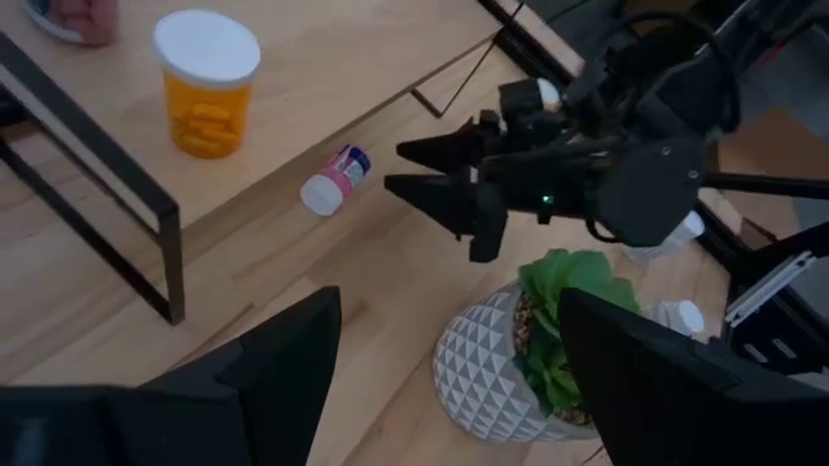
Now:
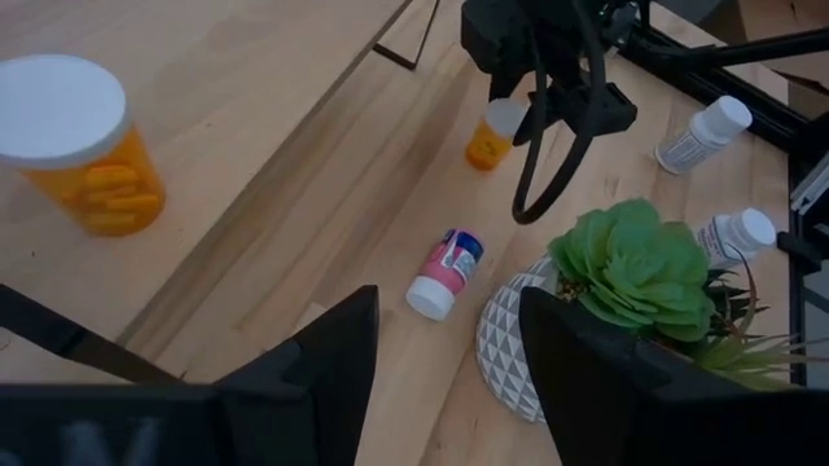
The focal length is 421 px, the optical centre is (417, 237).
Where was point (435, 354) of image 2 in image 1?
[398, 351]
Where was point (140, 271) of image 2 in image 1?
[207, 187]
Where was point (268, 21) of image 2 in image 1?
[344, 41]
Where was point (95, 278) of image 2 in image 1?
[173, 182]
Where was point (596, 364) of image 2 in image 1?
on the gripper
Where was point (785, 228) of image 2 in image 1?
[717, 334]
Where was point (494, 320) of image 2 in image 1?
[456, 331]
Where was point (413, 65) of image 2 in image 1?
[440, 114]
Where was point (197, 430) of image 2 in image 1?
on the gripper
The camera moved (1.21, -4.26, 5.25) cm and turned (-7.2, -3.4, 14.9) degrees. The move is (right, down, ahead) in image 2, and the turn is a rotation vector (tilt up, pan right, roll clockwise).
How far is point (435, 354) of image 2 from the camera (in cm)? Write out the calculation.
Same point in image 1: (398, 351)
Lens distortion: small
With the camera's turn undone = (398, 351) rotated by (7.2, 3.4, -14.9) degrees = (445, 294)
Parallax in y = 294 − 354 = -60 px
Pixels from centre = 294 − 237 = 57 px
Depth = (focal length × move down − pixels from centre × move ahead) ÷ parallax = (421 × (-4.26) − 57 × 5.25) ÷ (-60) = (-1793.46 − 299.25) ÷ (-60) = -2092.71 ÷ (-60) = 34.9 cm
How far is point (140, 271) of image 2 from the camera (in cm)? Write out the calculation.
Same point in image 1: (207, 187)
Lens distortion: small
With the camera's turn undone = (207, 187) rotated by (7.2, 3.4, -14.9) degrees = (222, 187)
Parallax in y = 187 − 271 = -84 px
Pixels from centre = 187 − 237 = -50 px
Depth = (focal length × move down − pixels from centre × move ahead) ÷ parallax = (421 × (-4.26) − (-50) × 5.25) ÷ (-84) = (-1793.46 − (-262.5)) ÷ (-84) = -1530.96 ÷ (-84) = 18.2 cm
